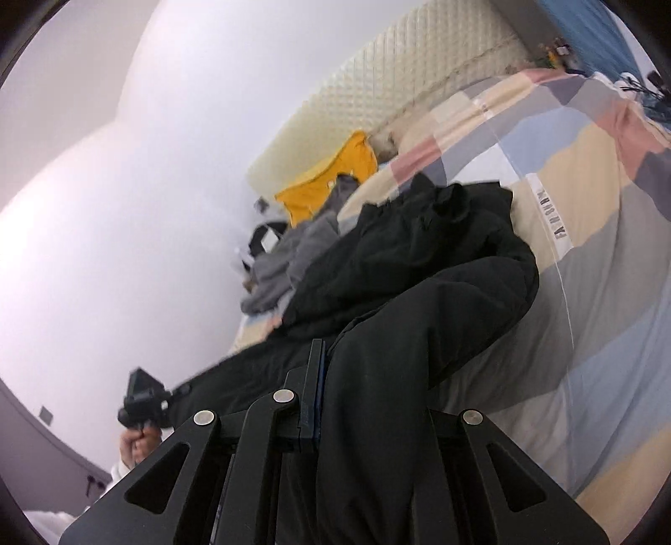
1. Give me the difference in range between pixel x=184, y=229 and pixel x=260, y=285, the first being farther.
That's about 53 centimetres.
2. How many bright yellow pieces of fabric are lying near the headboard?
There is one bright yellow piece of fabric near the headboard.
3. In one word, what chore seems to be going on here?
Folding
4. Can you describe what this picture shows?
A fisheye view from a gripper shows its black jaws at a dark garment on a bed with a checked pastel cover, with more clothes and a padded headboard behind and a hand holding another black device at the left.
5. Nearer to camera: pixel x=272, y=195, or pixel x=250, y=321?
It looks like pixel x=250, y=321 is nearer.
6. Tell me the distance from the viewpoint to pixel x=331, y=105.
It's 107 centimetres away.
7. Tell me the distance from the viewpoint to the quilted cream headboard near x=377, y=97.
The depth is 97 centimetres.
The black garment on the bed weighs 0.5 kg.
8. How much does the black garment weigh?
The black garment weighs 0.5 kg.
